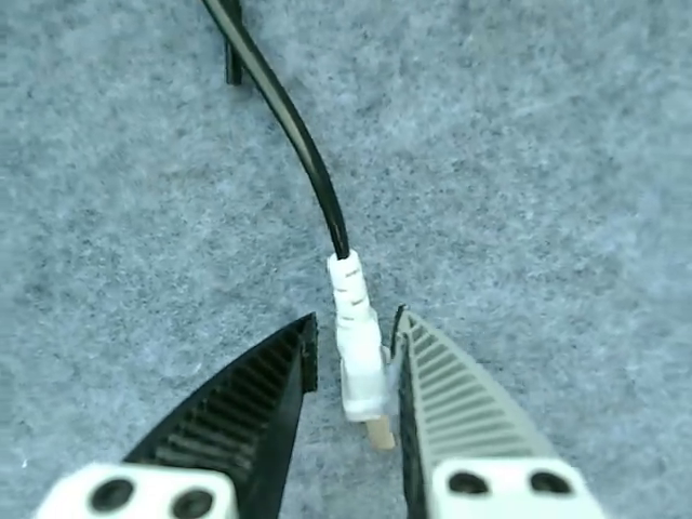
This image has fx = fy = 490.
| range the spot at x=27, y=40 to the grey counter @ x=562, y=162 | 134 mm. |
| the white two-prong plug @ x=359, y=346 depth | 115 mm. |
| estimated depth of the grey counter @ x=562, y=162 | 116 mm. |
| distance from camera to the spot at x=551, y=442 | 136 mm. |
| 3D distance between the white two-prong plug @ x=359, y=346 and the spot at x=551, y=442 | 66 mm. |
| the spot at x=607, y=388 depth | 130 mm. |
